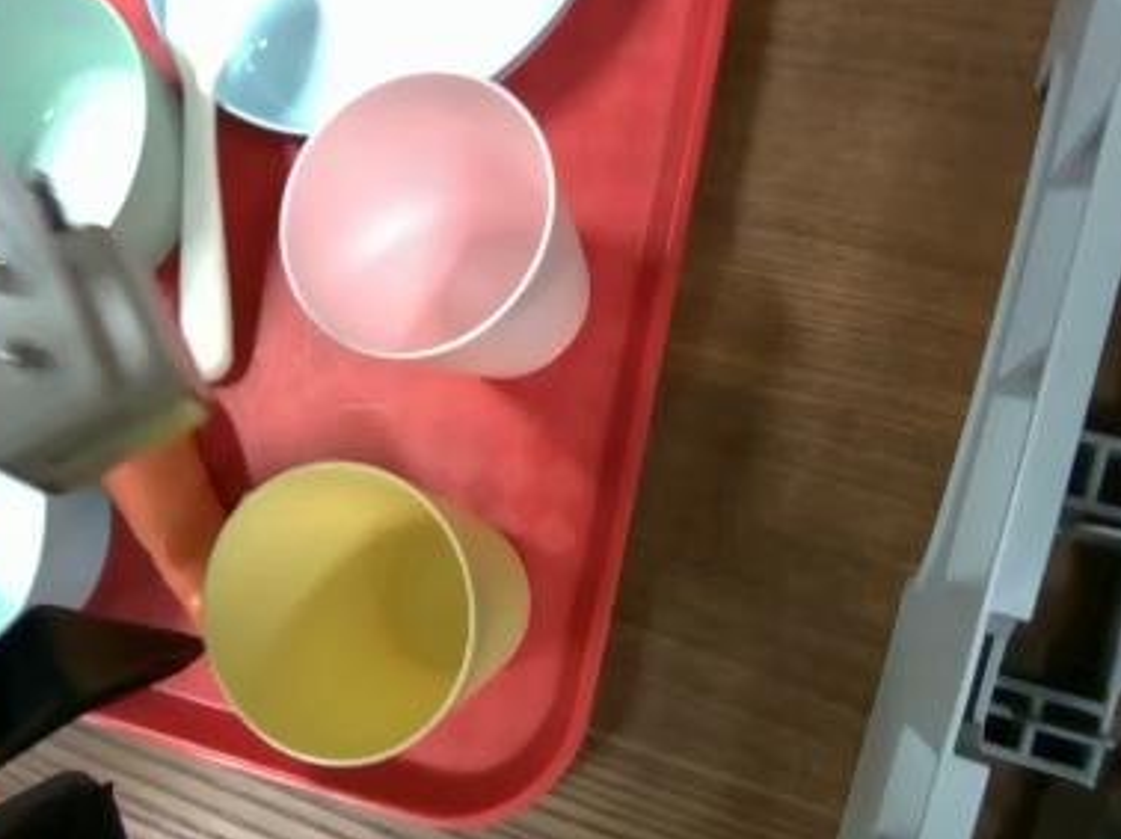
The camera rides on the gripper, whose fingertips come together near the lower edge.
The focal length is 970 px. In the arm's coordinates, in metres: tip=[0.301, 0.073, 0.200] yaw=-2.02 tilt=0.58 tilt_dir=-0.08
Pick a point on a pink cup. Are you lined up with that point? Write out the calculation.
Pink cup: at (419, 223)
Spot straight below the gripper: (725, 655)
Gap right in the image ≈ -0.088 m
Gap up in the image ≈ 0.131 m
Image right, in the arm's axes = (cos(yaw), sin(yaw)) = (cos(-2.02), sin(-2.02)) = (-0.434, -0.901)
Image up, in the arm's axes = (-sin(yaw), cos(yaw)) = (0.901, -0.434)
Move = gap right · image right + gap up · image up = -0.088 · (-0.434, -0.901) + 0.131 · (0.901, -0.434) = (0.156, 0.022) m
Target = tip + move = (0.301, 0.073) + (0.156, 0.022) = (0.457, 0.095) m
Length of the move = √(0.156² + 0.022²) = 0.158 m
Lined up (within 0.02 m)? 0.158 ≥ 0.02, so no
